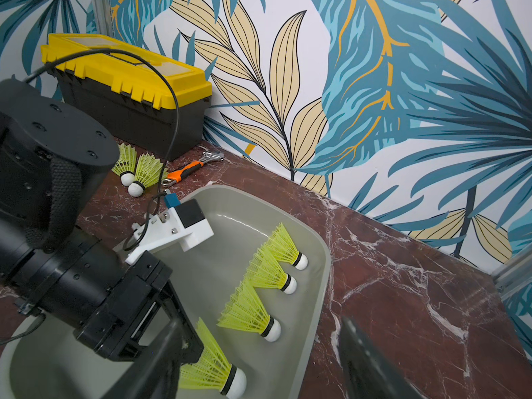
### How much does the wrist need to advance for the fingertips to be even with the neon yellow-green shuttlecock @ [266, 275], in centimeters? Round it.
19 cm along the approach axis.

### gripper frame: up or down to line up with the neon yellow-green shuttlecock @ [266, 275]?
Move down.

